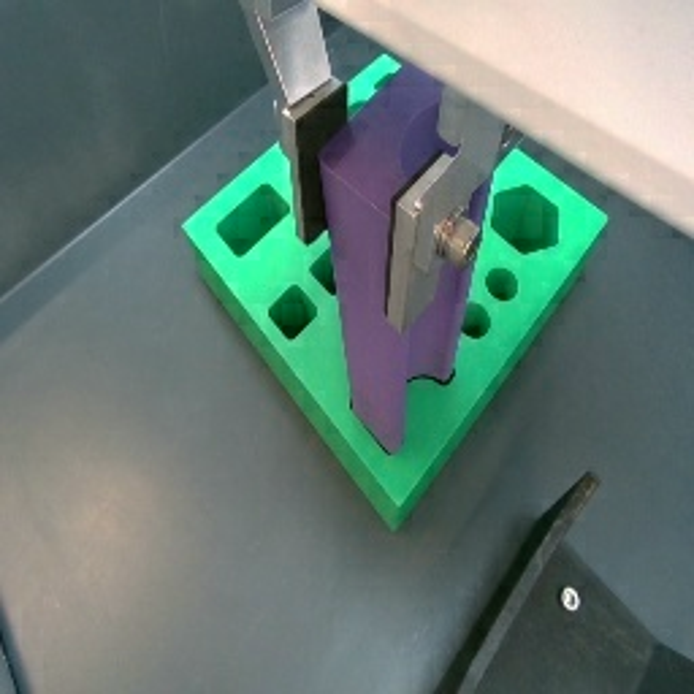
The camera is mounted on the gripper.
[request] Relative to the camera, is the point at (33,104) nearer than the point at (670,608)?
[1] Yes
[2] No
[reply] 2
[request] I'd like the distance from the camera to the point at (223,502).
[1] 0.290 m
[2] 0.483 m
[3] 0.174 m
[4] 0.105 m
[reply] 1
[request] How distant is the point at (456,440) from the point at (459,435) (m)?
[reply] 0.004 m.
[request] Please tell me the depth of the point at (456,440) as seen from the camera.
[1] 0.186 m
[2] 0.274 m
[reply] 2
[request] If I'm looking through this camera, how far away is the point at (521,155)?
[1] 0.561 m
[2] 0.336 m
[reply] 2
